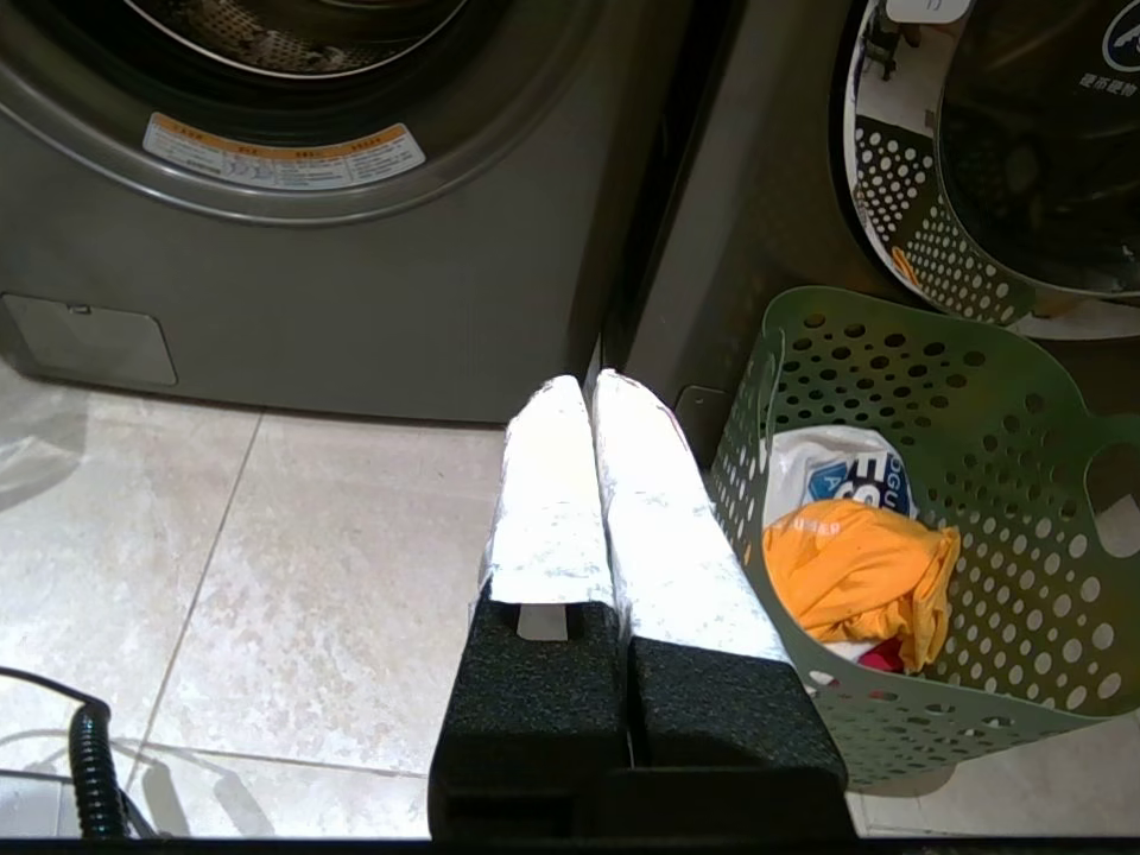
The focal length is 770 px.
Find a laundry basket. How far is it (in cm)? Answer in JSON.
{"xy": [931, 378], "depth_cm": 75.9}
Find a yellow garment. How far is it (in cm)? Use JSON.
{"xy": [857, 562], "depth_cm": 71.5}
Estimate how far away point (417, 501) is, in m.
0.872
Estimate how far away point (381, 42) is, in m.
0.724
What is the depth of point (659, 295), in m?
0.773
